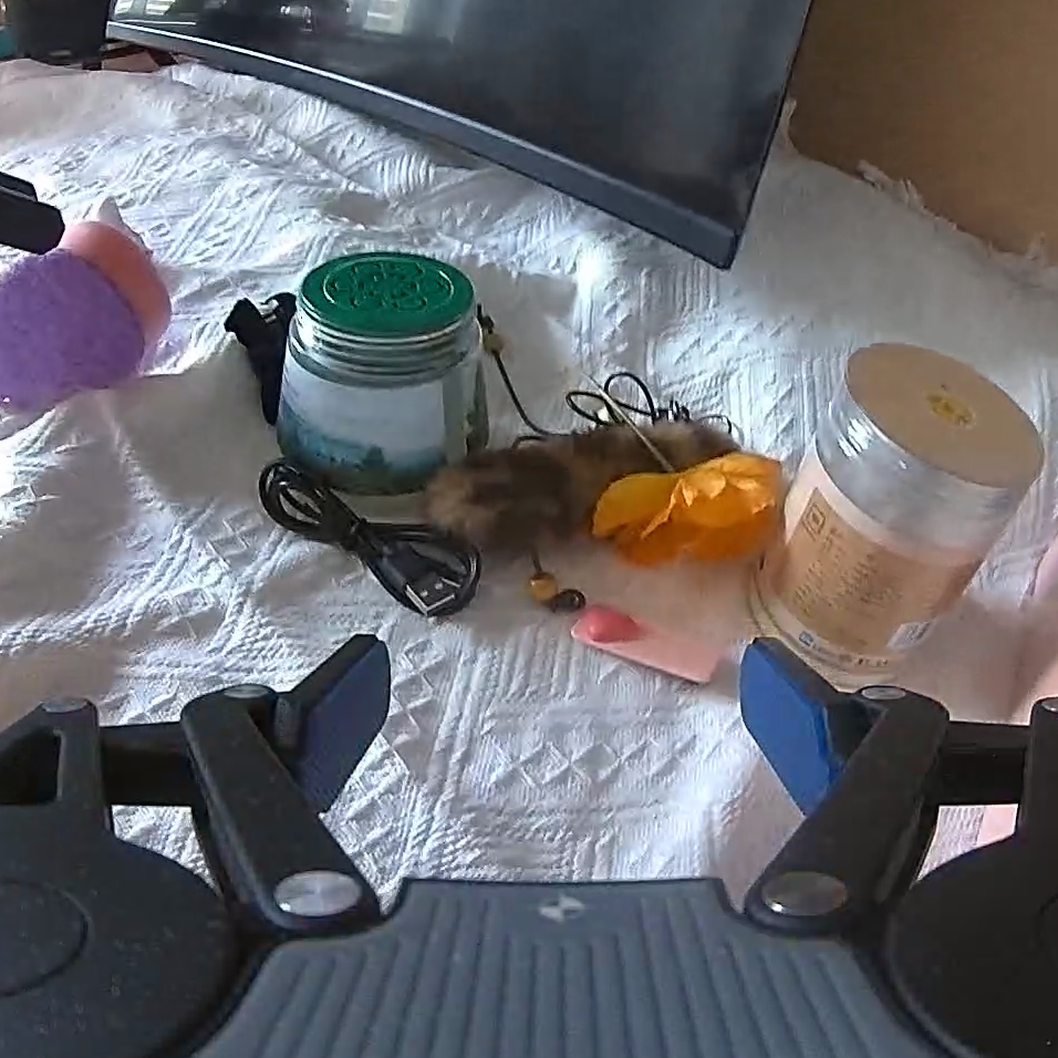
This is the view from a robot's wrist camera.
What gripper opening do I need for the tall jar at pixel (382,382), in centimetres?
Just about 7.3 centimetres.
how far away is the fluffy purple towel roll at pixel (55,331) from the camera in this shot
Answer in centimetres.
The camera is 29.3 centimetres from the fluffy purple towel roll at pixel (55,331).
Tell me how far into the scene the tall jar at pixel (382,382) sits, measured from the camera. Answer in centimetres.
Estimated at 27.9 centimetres.
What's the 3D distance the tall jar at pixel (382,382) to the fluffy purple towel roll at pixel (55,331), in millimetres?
Estimated: 150 millimetres.
